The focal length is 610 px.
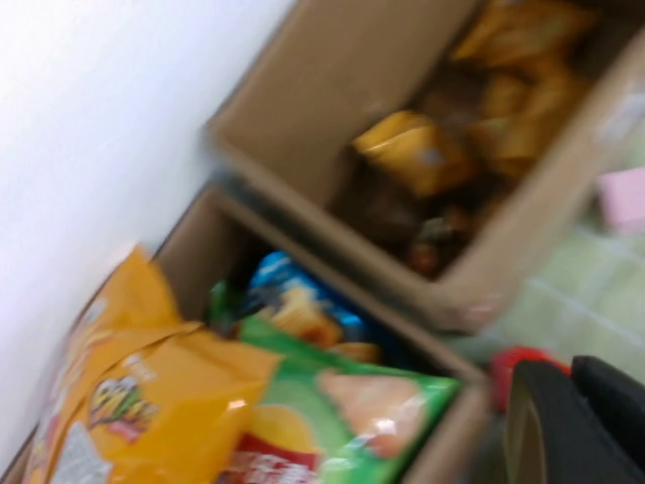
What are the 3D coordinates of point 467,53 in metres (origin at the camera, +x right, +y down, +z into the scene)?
(0.123, -0.162, 0.506)

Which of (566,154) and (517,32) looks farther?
(517,32)

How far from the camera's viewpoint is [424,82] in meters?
0.52

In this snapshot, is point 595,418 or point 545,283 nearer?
point 595,418

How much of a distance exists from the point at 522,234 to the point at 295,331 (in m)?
0.14

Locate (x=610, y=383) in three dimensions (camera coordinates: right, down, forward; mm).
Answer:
(47, 21, 98)

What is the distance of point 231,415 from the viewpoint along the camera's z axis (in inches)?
10.62

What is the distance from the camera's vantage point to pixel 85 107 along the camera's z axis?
302 millimetres

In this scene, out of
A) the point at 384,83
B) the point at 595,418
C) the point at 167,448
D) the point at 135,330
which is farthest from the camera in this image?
the point at 384,83

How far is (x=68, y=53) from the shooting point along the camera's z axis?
281 mm

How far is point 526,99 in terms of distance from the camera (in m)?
0.47

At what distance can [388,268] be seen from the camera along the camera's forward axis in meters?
0.31

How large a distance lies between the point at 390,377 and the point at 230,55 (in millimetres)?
205

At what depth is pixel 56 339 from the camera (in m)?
0.37

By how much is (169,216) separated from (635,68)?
0.27 metres

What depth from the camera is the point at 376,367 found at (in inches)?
12.72

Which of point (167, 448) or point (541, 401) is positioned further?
point (167, 448)

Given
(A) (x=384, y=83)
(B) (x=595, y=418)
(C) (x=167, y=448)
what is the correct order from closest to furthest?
(B) (x=595, y=418) < (C) (x=167, y=448) < (A) (x=384, y=83)

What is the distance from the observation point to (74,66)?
0.940 feet

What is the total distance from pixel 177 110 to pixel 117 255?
3.77 inches

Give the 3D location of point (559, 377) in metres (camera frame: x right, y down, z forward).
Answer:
(0.040, 0.021, 0.101)

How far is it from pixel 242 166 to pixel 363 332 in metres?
0.12

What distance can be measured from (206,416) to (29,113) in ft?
0.53
